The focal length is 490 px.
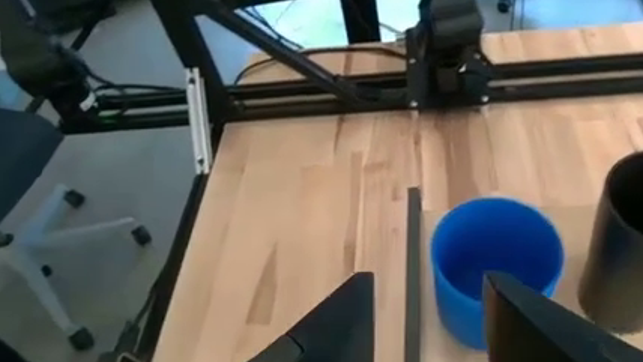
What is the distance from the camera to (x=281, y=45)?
29.15 inches

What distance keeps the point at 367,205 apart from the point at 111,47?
2.69 metres

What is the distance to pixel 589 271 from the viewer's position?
12.82 inches

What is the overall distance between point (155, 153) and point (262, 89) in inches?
55.10

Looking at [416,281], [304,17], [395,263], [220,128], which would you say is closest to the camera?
[416,281]

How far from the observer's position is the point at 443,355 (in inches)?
14.11

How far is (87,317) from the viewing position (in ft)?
5.42

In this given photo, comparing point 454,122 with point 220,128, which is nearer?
point 454,122

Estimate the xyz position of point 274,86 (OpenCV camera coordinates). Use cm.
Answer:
(-7.6, -15.9, 85.6)

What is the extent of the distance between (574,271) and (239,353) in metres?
0.37

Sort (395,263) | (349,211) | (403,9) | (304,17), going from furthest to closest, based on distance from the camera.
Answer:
(403,9)
(304,17)
(349,211)
(395,263)

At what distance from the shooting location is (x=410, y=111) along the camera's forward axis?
2.508 feet

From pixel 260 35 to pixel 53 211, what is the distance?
153.0 cm

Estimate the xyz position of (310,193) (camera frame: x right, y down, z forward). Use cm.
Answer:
(-1.3, 1.8, 70.0)

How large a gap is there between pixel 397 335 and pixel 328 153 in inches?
12.21

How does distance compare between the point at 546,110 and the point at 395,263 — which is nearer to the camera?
the point at 395,263

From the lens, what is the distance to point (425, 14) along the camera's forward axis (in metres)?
0.66

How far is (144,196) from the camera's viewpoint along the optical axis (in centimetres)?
197.4

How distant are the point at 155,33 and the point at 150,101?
2.24 metres

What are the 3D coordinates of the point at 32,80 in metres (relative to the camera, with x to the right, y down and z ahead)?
(-0.429, -0.149, 0.803)

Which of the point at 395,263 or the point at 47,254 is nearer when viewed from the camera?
the point at 395,263

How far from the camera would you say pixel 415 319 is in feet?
1.16

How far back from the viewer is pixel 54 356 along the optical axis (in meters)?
1.58
